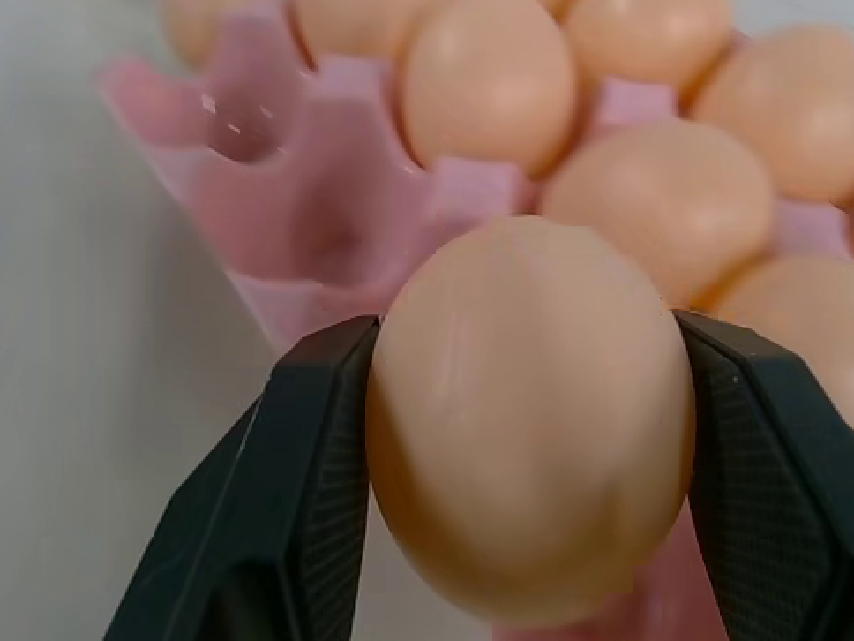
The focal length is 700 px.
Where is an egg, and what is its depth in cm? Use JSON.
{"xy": [533, 437], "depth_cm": 7.4}
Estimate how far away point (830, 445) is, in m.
0.06
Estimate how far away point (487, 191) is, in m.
0.14
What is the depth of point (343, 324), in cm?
9.2
